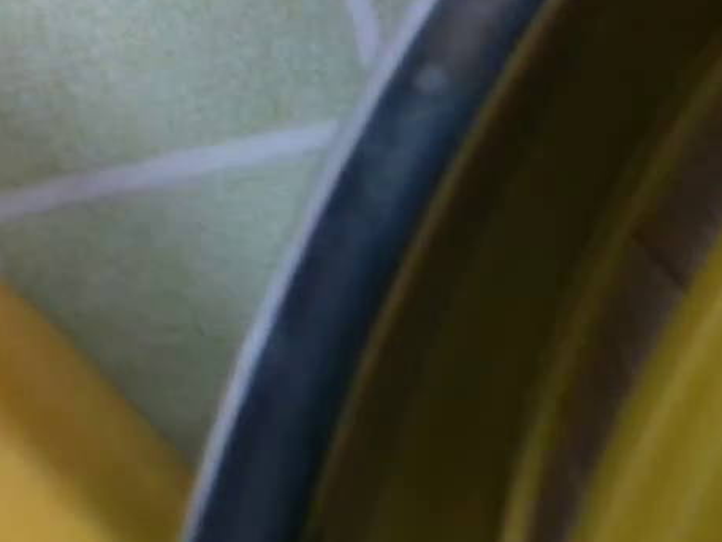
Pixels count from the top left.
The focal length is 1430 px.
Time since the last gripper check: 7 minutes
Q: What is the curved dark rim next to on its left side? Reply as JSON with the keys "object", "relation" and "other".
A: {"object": "curved dark rim", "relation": "next to", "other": "pale green surface with white lines"}
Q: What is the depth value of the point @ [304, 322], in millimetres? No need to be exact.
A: Roughly 90 mm.
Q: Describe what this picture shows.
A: A blurry close-up shows a curved, dark rim with brownish-yellow areas to its right, a pale green surface with whitish lines to its left, and yellow-orange shapes in the lower corners.
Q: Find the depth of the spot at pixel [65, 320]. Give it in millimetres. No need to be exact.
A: Roughly 152 mm.
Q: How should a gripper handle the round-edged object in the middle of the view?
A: Close gently on its edge and keep it level while lifting, in case something is inside.
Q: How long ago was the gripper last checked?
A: 7 minutes ago
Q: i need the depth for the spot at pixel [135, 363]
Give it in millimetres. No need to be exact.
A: Roughly 152 mm.
